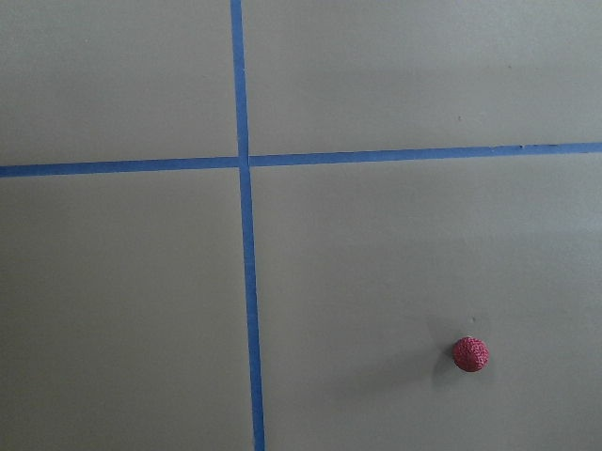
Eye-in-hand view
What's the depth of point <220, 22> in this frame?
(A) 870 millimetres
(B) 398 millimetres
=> B
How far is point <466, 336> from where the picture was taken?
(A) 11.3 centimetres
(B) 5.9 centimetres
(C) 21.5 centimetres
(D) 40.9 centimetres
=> D
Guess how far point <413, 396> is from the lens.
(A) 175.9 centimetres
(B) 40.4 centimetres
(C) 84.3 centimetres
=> B
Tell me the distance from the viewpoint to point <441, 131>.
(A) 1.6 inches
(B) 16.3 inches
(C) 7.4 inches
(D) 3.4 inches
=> B
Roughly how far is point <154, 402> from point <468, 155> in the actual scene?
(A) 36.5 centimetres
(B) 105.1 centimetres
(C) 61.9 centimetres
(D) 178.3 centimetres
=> A
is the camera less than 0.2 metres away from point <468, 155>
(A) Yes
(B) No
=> B
